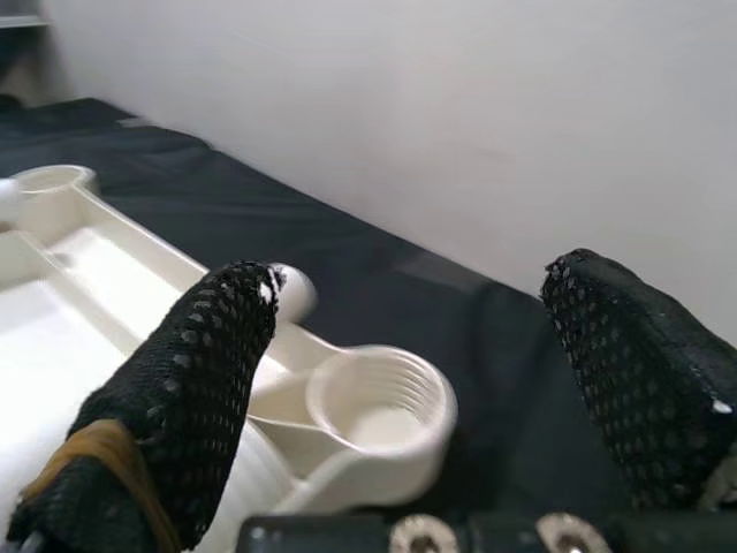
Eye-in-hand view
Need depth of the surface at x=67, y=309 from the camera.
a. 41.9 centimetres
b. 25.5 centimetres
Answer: b.
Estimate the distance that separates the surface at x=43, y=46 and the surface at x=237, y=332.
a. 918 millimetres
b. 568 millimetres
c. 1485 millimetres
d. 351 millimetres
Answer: a.
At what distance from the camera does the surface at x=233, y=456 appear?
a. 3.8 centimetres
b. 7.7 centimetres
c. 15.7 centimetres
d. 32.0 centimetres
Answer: b.
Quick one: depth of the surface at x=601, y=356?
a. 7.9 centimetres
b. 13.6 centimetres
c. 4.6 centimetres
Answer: a.
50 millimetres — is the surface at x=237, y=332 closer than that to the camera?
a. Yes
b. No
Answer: b.
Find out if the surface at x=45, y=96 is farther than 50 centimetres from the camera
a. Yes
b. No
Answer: a.
